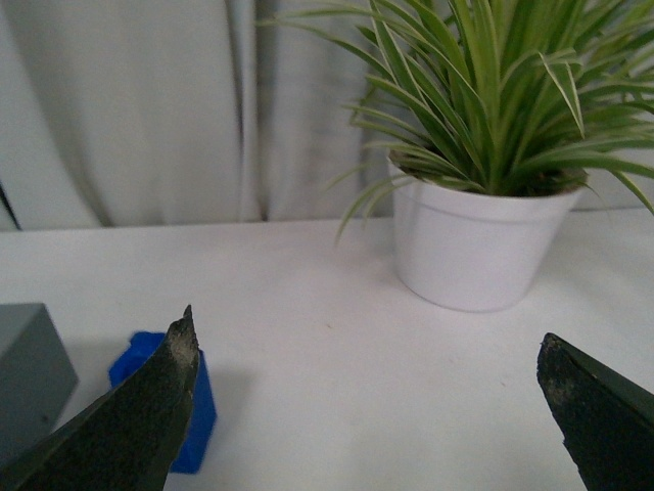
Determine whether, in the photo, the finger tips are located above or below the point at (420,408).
Above.
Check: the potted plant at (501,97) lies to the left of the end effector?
No.
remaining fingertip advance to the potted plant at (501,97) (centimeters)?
25.6
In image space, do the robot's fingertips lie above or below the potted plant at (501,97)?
Below.
